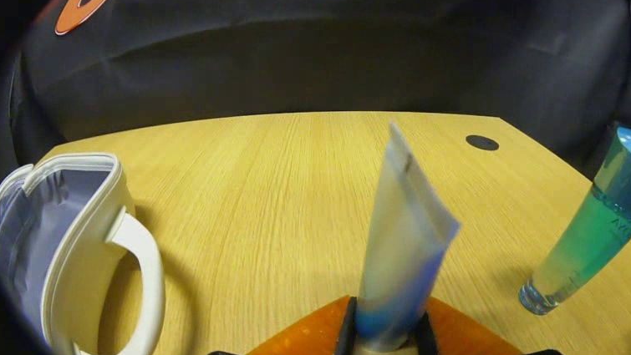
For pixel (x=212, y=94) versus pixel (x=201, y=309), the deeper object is pixel (x=212, y=94).
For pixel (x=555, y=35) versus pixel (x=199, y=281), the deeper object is pixel (x=555, y=35).
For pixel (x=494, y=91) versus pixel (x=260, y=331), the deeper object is pixel (x=494, y=91).
